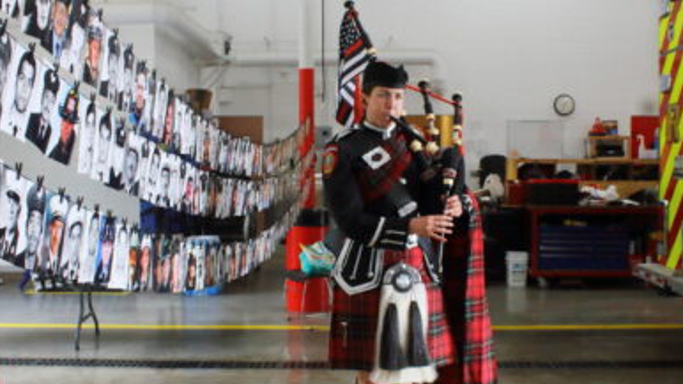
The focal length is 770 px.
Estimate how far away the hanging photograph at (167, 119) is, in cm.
517.2
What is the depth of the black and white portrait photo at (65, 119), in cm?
369.1
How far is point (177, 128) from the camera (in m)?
5.352
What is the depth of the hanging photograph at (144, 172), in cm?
474.2
